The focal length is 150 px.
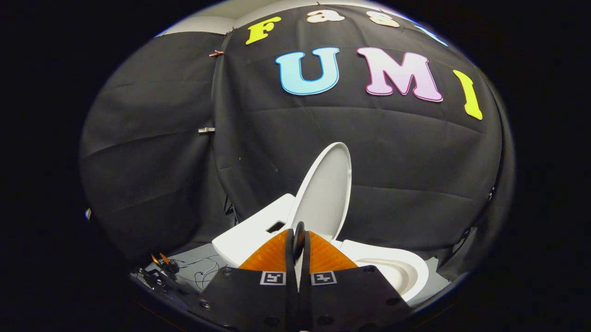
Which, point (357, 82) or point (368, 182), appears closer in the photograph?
point (357, 82)

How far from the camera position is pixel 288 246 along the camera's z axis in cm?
10.7

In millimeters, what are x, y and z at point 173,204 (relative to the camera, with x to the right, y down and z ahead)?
(-919, 274, 785)

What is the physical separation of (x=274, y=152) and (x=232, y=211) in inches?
32.15

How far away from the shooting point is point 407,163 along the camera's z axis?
57.1 centimetres

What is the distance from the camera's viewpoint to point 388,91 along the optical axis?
49.2cm

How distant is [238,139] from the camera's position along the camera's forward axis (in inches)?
40.78

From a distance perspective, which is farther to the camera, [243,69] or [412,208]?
[243,69]

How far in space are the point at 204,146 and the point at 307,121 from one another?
0.795 metres

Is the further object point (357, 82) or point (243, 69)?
point (243, 69)

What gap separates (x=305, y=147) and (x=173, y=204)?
3.393ft

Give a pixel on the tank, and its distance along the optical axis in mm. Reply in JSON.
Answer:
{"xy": [251, 230], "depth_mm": 378}

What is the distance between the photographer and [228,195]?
116.4 cm

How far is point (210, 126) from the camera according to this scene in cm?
96.2

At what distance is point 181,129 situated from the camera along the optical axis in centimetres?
75.3

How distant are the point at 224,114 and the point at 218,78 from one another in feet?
1.195

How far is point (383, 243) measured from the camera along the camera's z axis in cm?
75.1

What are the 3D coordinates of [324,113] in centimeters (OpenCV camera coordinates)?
(12.1, -32.9, 68.5)
